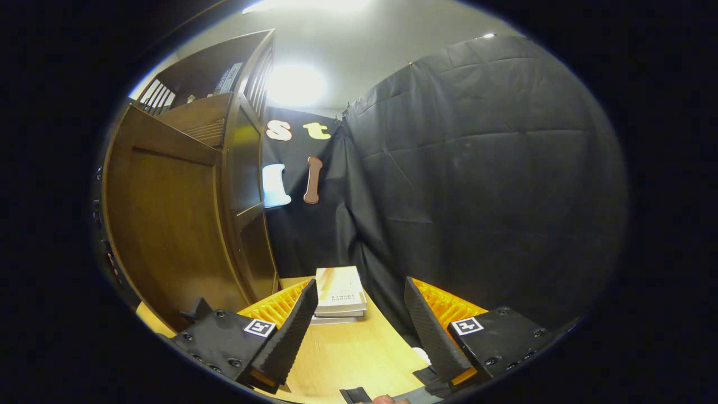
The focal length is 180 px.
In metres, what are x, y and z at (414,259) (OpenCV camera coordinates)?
(0.257, 0.285, 0.785)

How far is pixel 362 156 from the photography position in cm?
110.8

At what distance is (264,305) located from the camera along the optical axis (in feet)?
0.286

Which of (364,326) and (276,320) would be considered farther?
(364,326)

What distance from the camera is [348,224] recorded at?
1.166 m

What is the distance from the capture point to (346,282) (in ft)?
1.953

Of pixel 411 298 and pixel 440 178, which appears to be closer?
pixel 411 298

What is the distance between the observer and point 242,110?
294 millimetres

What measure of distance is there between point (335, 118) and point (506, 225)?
1.601 m

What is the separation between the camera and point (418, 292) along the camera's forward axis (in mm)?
111

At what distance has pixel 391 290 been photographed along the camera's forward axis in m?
0.972

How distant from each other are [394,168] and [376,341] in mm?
839

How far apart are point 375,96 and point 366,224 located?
0.936 metres

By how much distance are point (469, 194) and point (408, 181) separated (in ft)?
1.009

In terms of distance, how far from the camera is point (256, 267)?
1.284 ft

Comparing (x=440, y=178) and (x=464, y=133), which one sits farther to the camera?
(x=440, y=178)

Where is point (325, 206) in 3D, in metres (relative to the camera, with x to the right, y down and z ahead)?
(-0.221, 0.003, 1.103)
